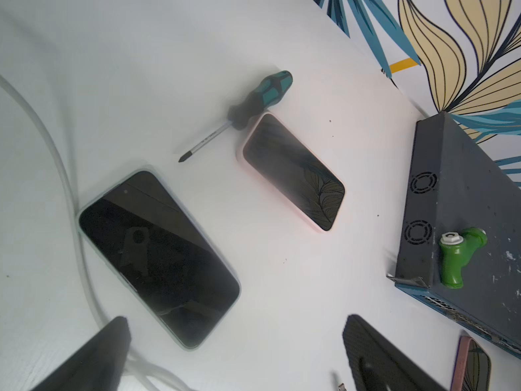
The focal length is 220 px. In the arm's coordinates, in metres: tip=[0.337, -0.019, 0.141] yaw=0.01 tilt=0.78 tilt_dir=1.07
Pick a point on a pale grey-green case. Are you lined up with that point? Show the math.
Pale grey-green case: pixel (159, 258)
Spot straight below the gripper: (178, 283)
Offset right in the picture ≈ -0.017 m
Offset up in the picture ≈ 0.021 m
Picture right, in the arm's axes = (cos(yaw), sin(yaw)) = (cos(0.01), sin(0.01)) = (1.000, 0.010)
Picture up, in the arm's axes = (-sin(yaw), cos(yaw)) = (-0.010, 1.000)
Move = offset right * picture right + offset up * picture up = -0.017 * (1.000, 0.010) + 0.021 * (-0.010, 1.000) = (-0.017, 0.021) m
Target = tip + move = (0.337, -0.019) + (-0.017, 0.021) = (0.320, 0.002) m
Length of the move = sqrt((-0.017)^2 + 0.021^2) = 0.027 m
Lined up (within 0.02 m)? 0.027 >= 0.02, so no
